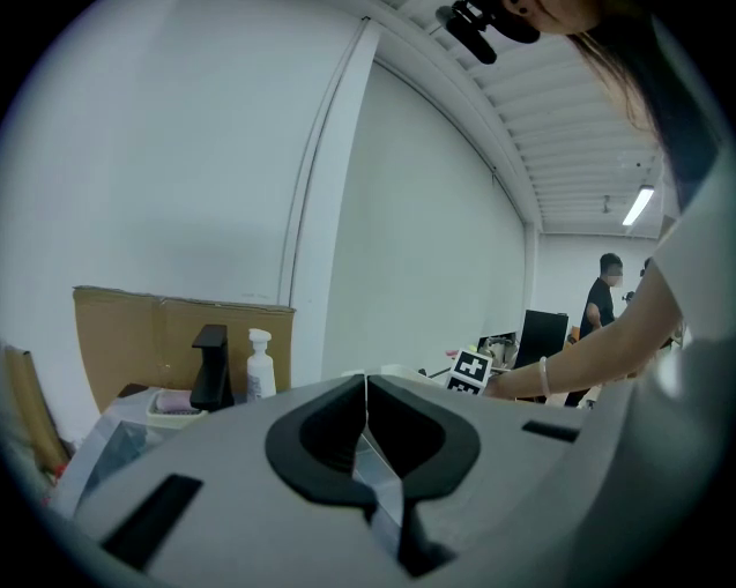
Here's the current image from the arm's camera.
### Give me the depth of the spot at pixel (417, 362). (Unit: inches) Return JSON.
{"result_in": 41.4}

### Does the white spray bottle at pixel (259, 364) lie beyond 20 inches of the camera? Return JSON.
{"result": false}

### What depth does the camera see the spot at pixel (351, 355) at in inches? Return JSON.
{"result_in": 30.0}

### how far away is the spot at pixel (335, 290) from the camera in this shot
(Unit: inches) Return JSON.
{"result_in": 26.9}

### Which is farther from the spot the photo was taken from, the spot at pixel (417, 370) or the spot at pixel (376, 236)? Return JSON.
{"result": "spot at pixel (417, 370)"}

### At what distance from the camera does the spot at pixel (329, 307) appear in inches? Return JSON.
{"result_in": 26.6}

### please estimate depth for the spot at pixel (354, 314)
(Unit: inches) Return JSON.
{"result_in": 29.3}

